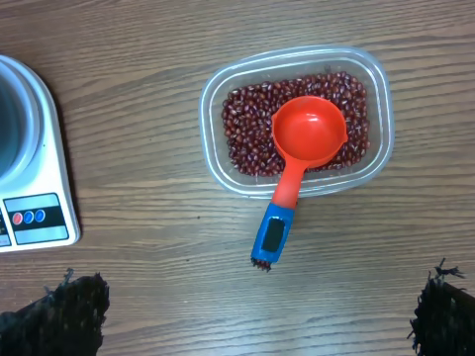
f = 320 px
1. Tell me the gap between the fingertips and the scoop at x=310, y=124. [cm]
21.1 cm
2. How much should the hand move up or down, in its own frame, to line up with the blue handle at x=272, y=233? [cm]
down by 7.7 cm
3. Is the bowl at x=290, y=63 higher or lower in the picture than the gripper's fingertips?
higher
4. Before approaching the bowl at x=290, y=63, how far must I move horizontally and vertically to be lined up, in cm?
right by 1.9 cm, up by 4.6 cm
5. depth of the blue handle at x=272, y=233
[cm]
25.6 cm
